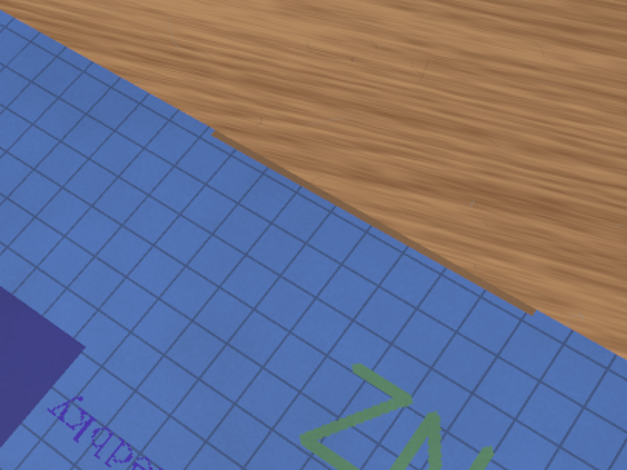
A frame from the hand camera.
How long would a straight line from the surface at column 432, row 153 to the surface at column 452, row 164 be, in inches? -> ~0.2in
Let me know the depth of the surface at column 452, row 164. Measure in inches. -> I'd say 7.7in.
How far apart are the surface at column 70, row 141 and the surface at column 335, row 364 in real space, point to point, in inches? -> That's roughly 3.2in.
What depth does the camera see the surface at column 70, row 141 at, in inches? -> Maybe 8.1in.
The surface at column 521, row 99 — depth, in inches? -> That's 8.0in.
How far is the surface at column 478, row 256 from the surface at column 521, row 99, in inches? -> I'd say 1.6in.
